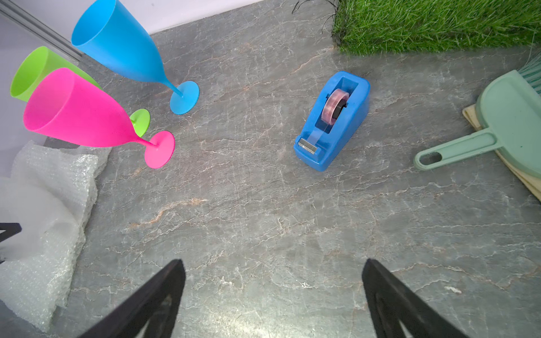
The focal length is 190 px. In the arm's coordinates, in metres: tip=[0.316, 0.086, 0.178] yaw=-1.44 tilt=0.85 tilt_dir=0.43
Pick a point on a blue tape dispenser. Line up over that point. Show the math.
Blue tape dispenser: pixel (339, 113)
Going straight down, the gripper lands at: (313, 251)
Offset right in the image ≈ 0.047 m
Offset up in the image ≈ 0.151 m
Image right, in the arm's axes = (cos(yaw), sin(yaw)) = (cos(-1.44), sin(-1.44)) = (0.130, -0.991)
Image up, in the arm's axes = (-sin(yaw), cos(yaw)) = (0.991, 0.130)
Move = offset right × image right + offset up × image up = 0.047 × (0.130, -0.991) + 0.151 × (0.991, 0.130) = (0.156, -0.027) m
Goal = tip + move = (0.316, 0.086) + (0.156, -0.027) = (0.472, 0.059) m
Length of the move = √(0.156² + (-0.027)²) = 0.158 m
Lined up before moving (within 0.02 m)? 0.158 ≥ 0.02, so no
